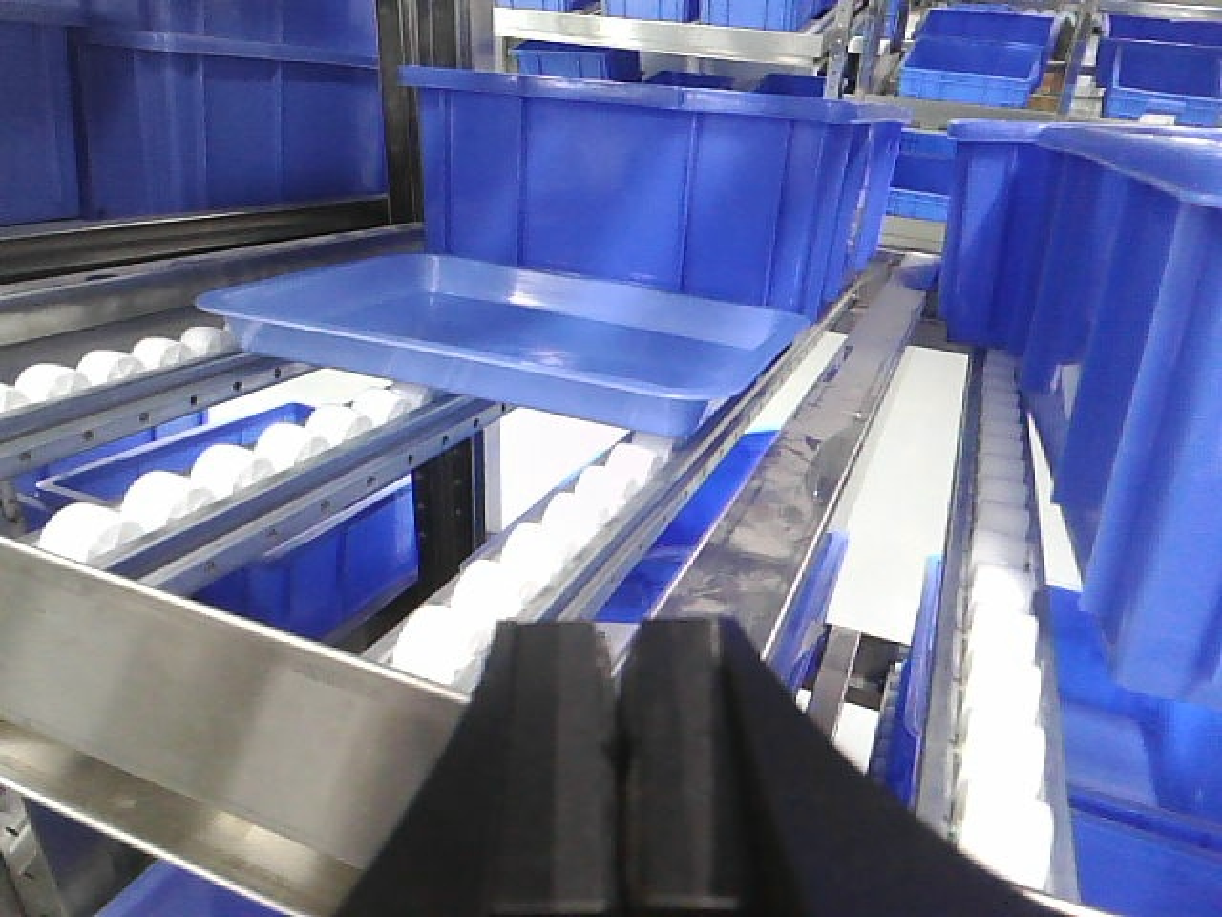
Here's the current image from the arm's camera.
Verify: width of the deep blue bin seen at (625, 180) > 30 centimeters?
No
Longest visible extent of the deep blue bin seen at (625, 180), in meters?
0.324
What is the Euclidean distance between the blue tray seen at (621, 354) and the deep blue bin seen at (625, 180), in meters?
0.156
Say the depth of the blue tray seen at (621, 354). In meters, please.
0.631
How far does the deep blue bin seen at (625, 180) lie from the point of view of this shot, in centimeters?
70.8
